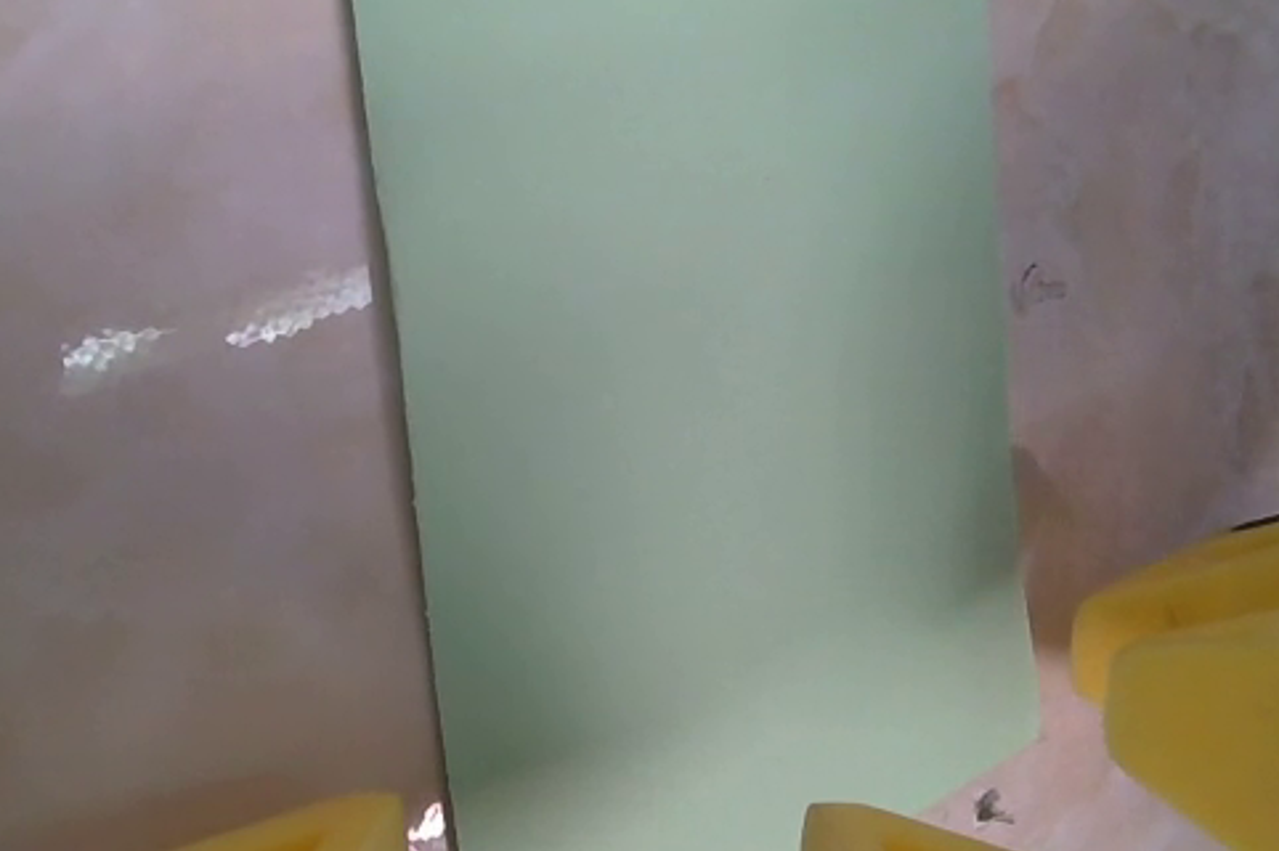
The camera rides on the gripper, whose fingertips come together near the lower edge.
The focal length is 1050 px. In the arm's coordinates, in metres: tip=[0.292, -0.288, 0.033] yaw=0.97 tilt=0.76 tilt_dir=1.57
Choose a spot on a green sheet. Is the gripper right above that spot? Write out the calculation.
Green sheet: pixel (677, 54)
Going straight down, the gripper lands at: (494, 787)
Offset right in the image ≈ 0.022 m
Offset up in the image ≈ 0.079 m
Image right, in the arm's axes = (cos(yaw), sin(yaw)) = (cos(0.97), sin(0.97)) = (0.565, 0.825)
Image up, in the arm's axes = (-sin(yaw), cos(yaw)) = (-0.825, 0.565)
Move = offset right × image right + offset up × image up = 0.022 × (0.565, 0.825) + 0.079 × (-0.825, 0.565) = (-0.053, 0.063) m
New position = tip + move = (0.292, -0.288) + (-0.053, 0.063) = (0.239, -0.225) m
Distance to move = √((-0.053)² + 0.063²) = 0.082 m
Lined up (within 0.02 m)? 0.082 ≥ 0.02, so no
